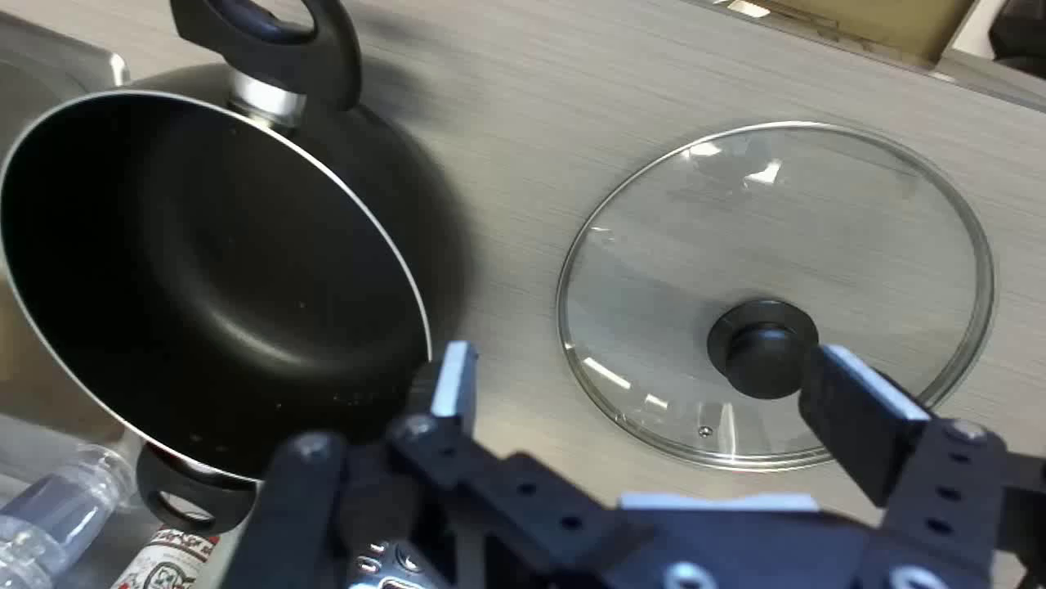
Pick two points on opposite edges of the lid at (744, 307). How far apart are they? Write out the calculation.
Physical size ≈ 24.8 cm
Edge pixels: (585, 390), (959, 197)
Size in the image = √((959 − 585)² + (390 − 197)²) = 421 px
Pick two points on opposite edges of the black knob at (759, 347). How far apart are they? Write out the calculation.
Physical size ≈ 5.5 cm
Edge pixels: (741, 393), (778, 301)
Size in the image = √((778 − 741)² + (393 − 301)²) = 99 px
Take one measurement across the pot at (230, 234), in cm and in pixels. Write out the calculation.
Physical size ≈ 24.8 cm
Edge pixels: (55, 357), (404, 136)
Size in the image = √((404 − 55)² + (357 − 136)²) = 413 px
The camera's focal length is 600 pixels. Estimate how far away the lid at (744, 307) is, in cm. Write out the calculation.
Distance from the camera = focal length × physical size ÷ size in the image = 600 × 24.8 ÷ 421 = 35.3 cm
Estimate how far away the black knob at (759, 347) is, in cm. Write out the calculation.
Distance from the camera = focal length × physical size ÷ size in the image = 600 × 5.5 ÷ 99 = 33.3 cm
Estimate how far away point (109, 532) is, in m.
0.61
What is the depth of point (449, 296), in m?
0.41
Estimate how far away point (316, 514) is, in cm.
9.2
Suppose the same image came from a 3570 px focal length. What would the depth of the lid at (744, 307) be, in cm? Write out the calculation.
Distance from the camera = focal length × physical size ÷ size in the image = 3570 × 24.8 ÷ 421 = 210.3 cm
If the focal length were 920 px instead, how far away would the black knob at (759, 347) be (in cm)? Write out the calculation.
Distance from the camera = focal length × physical size ÷ size in the image = 920 × 5.5 ÷ 99 = 51.1 cm
